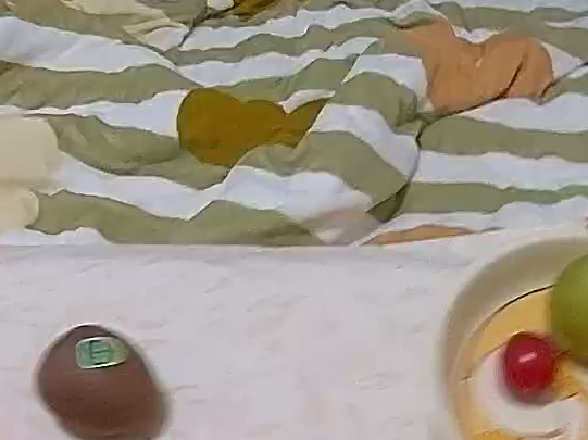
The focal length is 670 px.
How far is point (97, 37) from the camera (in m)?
0.890
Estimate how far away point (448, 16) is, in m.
0.986
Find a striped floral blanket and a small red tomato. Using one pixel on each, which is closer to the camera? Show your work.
Striped floral blanket: pixel (190, 87), depth: about 78.7 cm
Small red tomato: pixel (528, 356), depth: about 30.9 cm
Depths: 30.9 < 78.7
Closer to the camera: small red tomato
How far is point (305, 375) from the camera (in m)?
0.344
